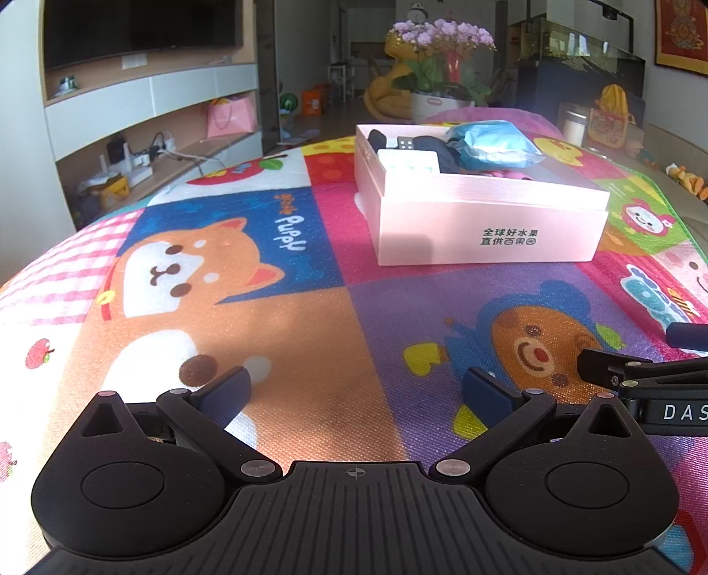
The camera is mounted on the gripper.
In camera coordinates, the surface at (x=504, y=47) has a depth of 350 centimetres.
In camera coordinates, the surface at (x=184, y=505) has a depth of 4 centimetres.
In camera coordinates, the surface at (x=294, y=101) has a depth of 250 centimetres.
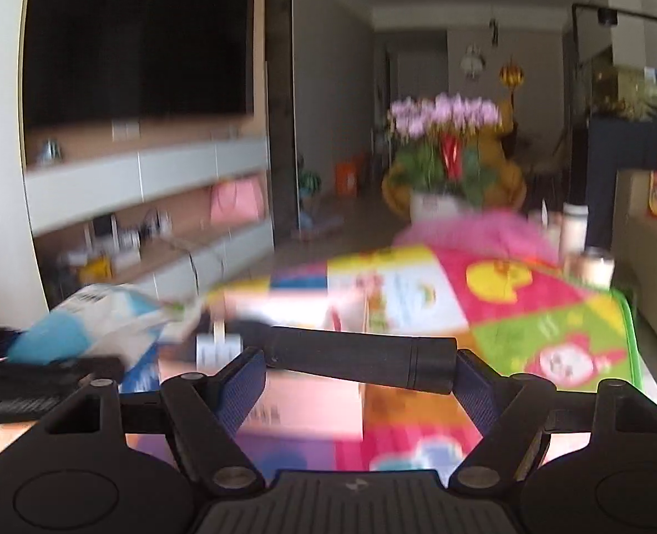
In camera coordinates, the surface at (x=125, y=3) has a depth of 136 centimetres.
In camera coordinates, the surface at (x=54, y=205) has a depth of 118 centimetres.
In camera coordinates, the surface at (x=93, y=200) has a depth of 135 centimetres.
